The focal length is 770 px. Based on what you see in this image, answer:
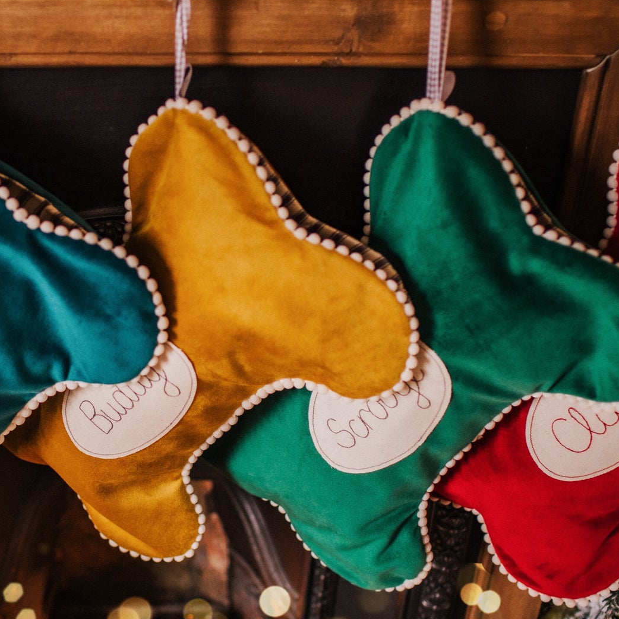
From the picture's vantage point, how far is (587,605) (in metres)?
1.16

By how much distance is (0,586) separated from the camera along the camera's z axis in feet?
4.05

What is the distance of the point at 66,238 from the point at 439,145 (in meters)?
0.34

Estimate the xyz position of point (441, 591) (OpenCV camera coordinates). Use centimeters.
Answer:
(20, 43, 122)

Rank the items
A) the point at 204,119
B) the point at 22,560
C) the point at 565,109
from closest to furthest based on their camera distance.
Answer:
the point at 204,119 < the point at 565,109 < the point at 22,560

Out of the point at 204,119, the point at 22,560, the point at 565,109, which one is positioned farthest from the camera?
the point at 22,560

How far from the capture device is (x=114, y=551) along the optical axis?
1.33 meters

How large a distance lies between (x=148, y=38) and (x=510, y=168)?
1.15 feet

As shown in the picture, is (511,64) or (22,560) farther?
(22,560)

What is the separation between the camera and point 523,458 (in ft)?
2.76

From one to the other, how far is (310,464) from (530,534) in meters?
0.26

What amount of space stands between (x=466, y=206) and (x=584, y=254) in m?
0.11

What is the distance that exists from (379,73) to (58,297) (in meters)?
0.38

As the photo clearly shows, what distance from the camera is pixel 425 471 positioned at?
0.83 m

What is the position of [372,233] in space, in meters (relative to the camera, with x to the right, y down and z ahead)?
(0.06, -0.07, 0.75)

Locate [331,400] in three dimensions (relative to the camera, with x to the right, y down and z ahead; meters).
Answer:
(0.02, 0.09, 0.79)

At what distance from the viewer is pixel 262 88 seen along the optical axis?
29.5 inches

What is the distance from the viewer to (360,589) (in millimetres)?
1295

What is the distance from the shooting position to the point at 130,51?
0.70 meters

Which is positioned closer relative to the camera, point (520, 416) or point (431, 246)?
point (431, 246)

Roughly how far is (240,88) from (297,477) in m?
0.42

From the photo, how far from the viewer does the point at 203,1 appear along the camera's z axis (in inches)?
26.8

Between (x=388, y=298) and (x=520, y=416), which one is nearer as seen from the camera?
(x=388, y=298)
